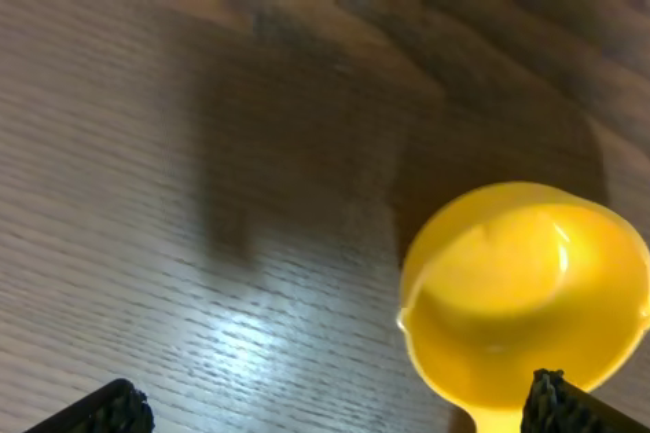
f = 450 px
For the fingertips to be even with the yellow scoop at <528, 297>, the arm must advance 52 mm.
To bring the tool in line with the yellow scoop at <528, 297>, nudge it right.
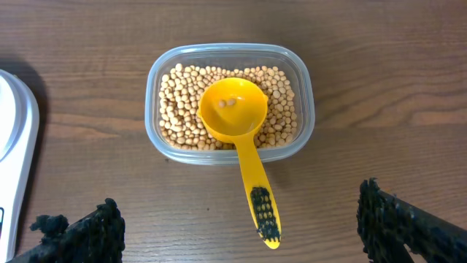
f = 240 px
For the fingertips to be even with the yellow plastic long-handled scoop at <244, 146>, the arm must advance 113 mm.
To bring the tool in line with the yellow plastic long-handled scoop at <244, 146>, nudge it right.
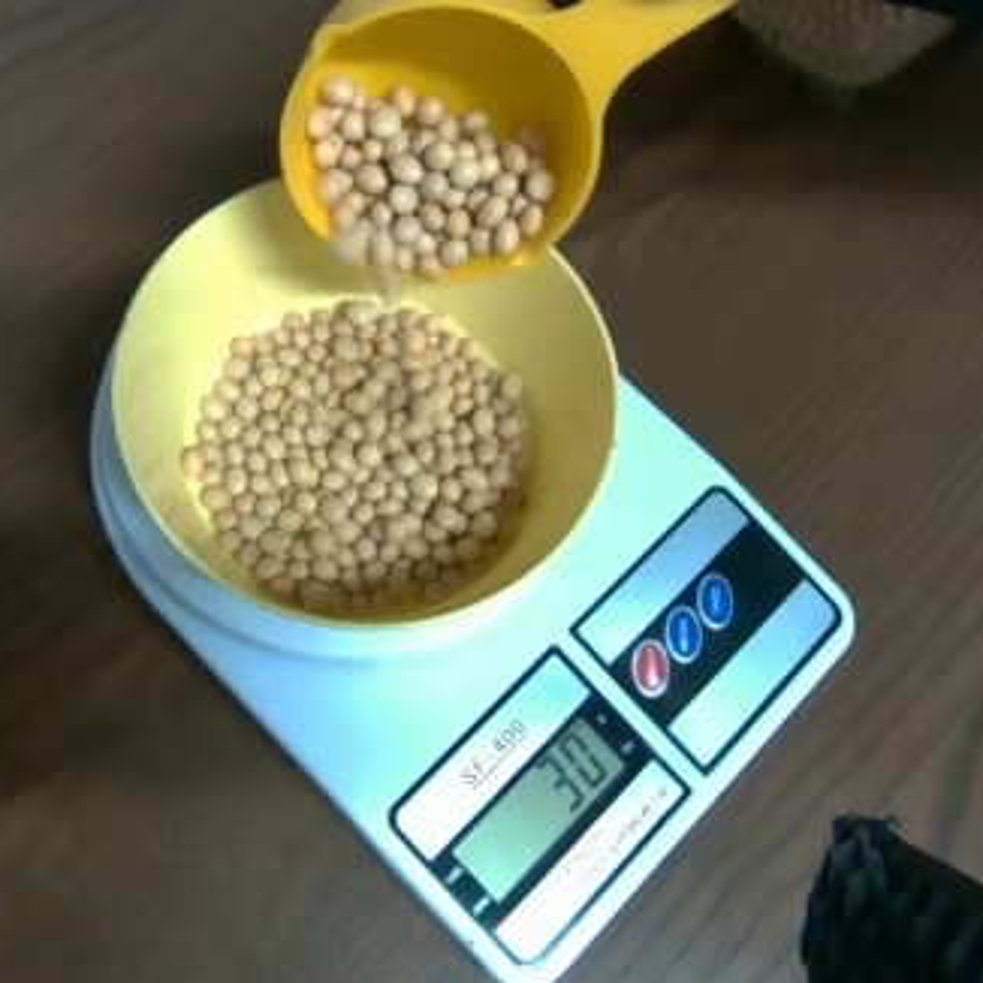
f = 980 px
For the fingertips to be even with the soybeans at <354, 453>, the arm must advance 190 mm.
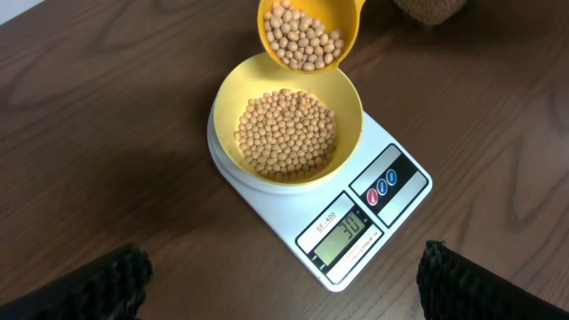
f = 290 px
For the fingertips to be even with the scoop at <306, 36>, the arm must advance 147 mm.
